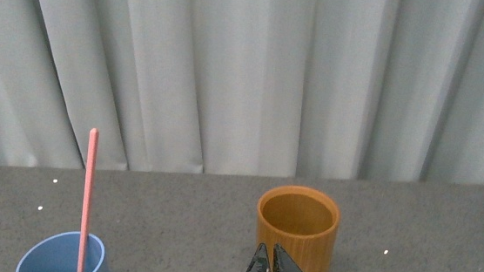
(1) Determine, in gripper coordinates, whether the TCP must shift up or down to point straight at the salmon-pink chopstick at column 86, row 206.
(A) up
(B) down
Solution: B
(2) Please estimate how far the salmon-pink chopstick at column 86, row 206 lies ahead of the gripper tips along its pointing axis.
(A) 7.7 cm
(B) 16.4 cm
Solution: B
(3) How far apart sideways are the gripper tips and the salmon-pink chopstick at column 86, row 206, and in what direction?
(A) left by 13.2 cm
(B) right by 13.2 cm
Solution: A
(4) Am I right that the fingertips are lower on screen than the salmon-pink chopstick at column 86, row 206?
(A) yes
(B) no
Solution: A
